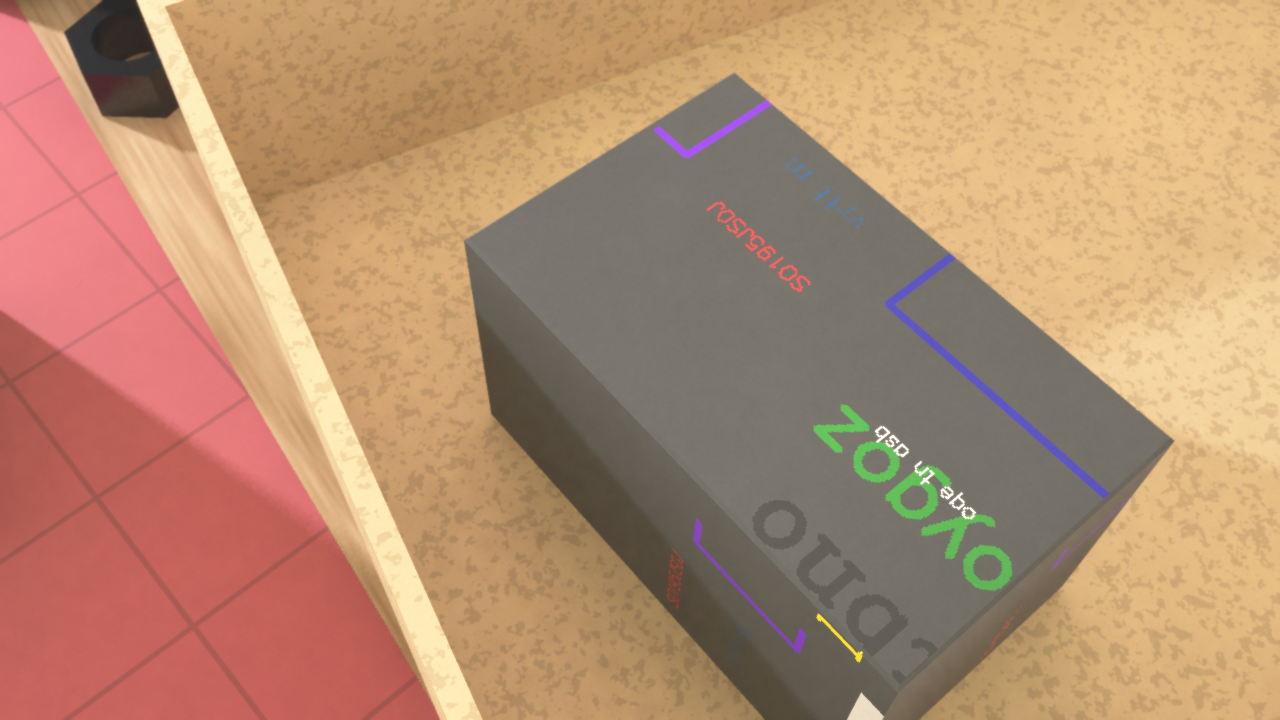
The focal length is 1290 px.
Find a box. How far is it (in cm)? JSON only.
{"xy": [796, 411], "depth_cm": 23.6}
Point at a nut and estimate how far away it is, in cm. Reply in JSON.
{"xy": [115, 79], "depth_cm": 35.6}
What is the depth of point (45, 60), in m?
0.38
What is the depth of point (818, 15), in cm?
39.2
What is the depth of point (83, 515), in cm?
30.4
